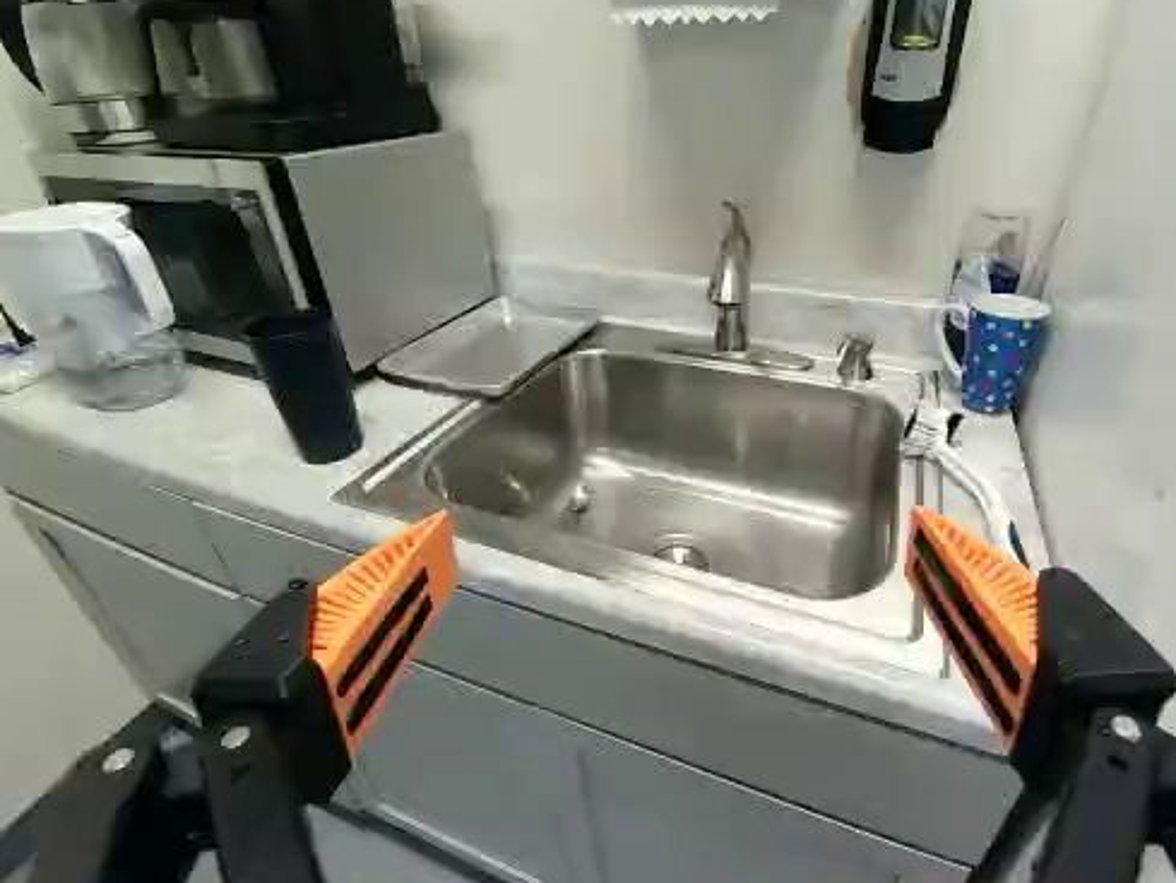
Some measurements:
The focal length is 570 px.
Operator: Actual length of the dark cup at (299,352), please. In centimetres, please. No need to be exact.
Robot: That's around 17 centimetres.
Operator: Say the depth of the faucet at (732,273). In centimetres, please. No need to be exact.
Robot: Roughly 82 centimetres from the viewpoint.
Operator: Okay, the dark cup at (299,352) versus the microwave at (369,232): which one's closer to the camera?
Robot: Pretty sure it's the dark cup.
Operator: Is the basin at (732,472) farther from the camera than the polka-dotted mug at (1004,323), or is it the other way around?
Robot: The basin is farther.
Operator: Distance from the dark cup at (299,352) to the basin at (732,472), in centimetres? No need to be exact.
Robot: Roughly 60 centimetres in a straight line.
